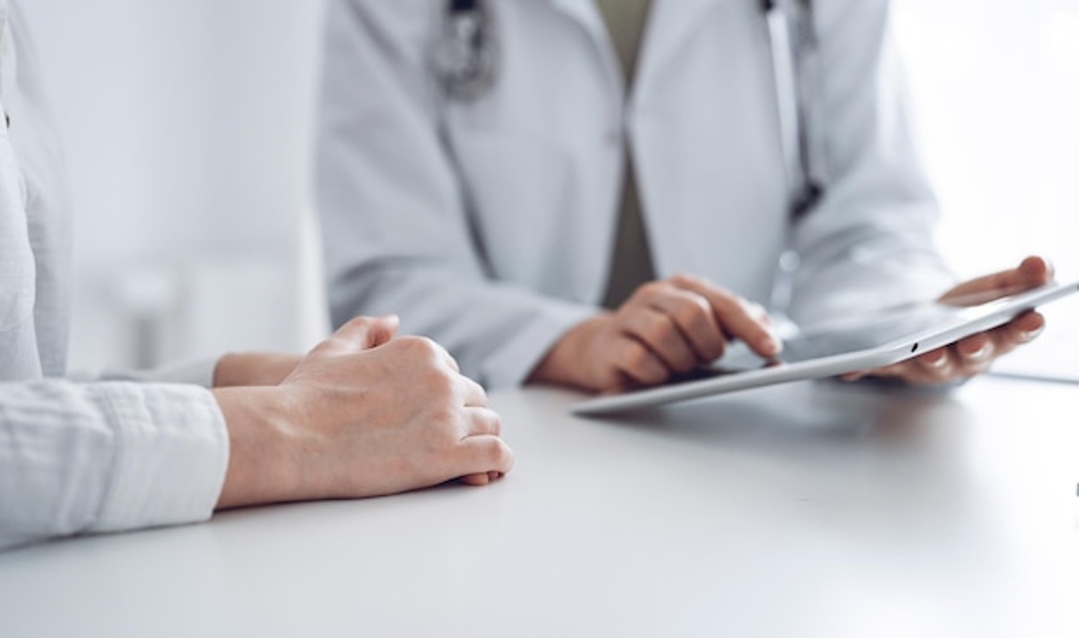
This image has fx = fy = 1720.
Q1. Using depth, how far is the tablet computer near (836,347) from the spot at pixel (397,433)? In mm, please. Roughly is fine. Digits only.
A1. 242

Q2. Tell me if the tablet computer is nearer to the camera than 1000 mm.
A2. Yes.

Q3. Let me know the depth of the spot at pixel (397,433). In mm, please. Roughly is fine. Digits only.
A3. 751

